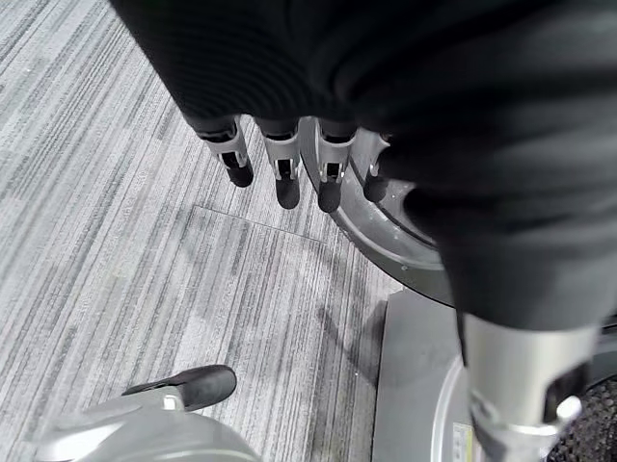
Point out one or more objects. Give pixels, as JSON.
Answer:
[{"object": "grey striped floor", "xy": [145, 289]}]

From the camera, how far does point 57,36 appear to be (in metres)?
0.614

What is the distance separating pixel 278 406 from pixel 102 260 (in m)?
0.409

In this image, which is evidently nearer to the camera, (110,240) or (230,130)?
(230,130)

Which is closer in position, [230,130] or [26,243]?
[230,130]

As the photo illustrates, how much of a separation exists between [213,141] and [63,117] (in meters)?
0.659

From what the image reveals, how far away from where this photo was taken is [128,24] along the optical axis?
0.066 meters

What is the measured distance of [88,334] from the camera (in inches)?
19.50

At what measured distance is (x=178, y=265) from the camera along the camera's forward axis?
1.863ft

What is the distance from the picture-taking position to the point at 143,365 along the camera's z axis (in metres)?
0.507

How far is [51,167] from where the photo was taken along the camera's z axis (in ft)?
1.790

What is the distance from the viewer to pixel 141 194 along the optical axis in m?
0.582

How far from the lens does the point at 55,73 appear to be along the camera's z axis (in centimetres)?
59.3

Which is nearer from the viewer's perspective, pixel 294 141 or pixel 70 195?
pixel 294 141

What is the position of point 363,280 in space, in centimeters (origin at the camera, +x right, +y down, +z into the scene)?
(11.1, 7.2, 69.0)

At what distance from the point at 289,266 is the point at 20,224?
1.534 ft

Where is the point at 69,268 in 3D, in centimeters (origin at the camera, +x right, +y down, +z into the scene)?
(-41.5, 3.1, 51.2)

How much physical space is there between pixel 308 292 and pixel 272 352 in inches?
5.55
